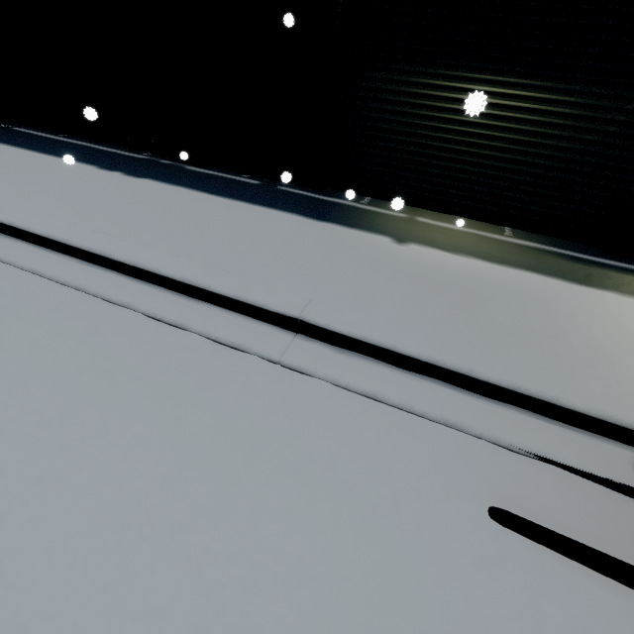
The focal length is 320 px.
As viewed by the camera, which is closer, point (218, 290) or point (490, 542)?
point (490, 542)

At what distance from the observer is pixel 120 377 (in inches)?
101

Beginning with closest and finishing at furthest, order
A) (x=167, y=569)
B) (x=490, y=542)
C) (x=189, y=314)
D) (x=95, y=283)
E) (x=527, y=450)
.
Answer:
(x=167, y=569), (x=490, y=542), (x=527, y=450), (x=189, y=314), (x=95, y=283)

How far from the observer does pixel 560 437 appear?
2.44 meters

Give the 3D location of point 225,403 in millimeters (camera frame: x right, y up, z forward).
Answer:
(-712, -674, 2465)

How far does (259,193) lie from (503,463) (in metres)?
5.35

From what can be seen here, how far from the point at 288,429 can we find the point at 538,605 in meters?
1.69

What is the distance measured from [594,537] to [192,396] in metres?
2.85

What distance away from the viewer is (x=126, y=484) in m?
1.95

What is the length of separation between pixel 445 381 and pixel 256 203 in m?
4.15

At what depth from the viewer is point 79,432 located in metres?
2.16

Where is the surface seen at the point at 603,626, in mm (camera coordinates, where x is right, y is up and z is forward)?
(1483, -1601, 1640)

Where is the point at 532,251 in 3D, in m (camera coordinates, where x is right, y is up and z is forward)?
(3.32, 1.02, 4.89)

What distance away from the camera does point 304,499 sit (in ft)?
6.48

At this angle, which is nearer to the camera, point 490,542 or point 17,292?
point 490,542

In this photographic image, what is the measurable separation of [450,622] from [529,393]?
166 cm

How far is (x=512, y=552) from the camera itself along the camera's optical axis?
1877 mm

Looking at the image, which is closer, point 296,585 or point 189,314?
point 296,585

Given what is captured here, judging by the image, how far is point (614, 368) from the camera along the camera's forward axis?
289 cm

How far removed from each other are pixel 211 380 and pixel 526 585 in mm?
2408

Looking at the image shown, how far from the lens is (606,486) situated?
221 centimetres

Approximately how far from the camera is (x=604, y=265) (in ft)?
15.6

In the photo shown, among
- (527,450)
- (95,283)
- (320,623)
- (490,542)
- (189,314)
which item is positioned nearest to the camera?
(320,623)
